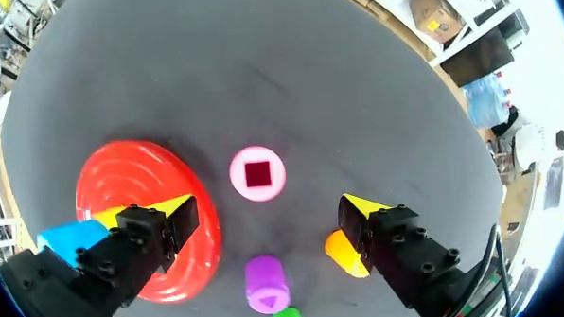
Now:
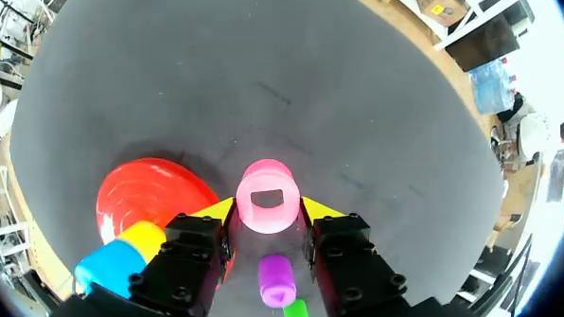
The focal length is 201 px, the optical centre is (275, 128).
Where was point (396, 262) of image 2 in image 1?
hidden
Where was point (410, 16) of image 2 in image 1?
[406, 32]
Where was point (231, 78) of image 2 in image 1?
[227, 65]
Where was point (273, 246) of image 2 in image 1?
[264, 245]
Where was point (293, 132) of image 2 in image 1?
[288, 120]
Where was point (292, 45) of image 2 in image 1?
[289, 38]
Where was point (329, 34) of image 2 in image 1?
[326, 30]
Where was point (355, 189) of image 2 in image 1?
[352, 185]
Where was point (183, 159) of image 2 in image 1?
[170, 144]
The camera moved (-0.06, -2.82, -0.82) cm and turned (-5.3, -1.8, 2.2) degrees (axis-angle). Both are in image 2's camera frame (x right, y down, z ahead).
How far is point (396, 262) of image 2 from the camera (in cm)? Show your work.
In image 1: hidden, so can't triangulate
Depth by eye ≈ 18.9 cm
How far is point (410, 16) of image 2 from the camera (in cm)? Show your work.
In image 1: (406, 32)
Lens distortion: too large to triangulate
Depth by eye ≈ 103.3 cm
